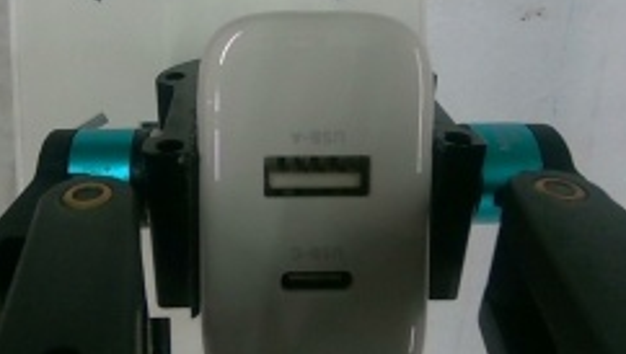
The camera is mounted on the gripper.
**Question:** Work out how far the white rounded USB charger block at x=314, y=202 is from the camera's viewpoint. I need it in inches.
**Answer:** 2.9

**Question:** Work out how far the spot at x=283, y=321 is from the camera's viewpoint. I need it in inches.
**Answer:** 3.0

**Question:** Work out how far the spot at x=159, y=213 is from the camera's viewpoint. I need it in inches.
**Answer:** 3.0

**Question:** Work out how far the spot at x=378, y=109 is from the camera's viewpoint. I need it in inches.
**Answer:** 2.8

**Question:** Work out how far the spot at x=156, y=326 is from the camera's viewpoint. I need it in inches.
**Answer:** 4.6

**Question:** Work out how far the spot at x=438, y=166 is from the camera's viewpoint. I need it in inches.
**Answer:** 3.1

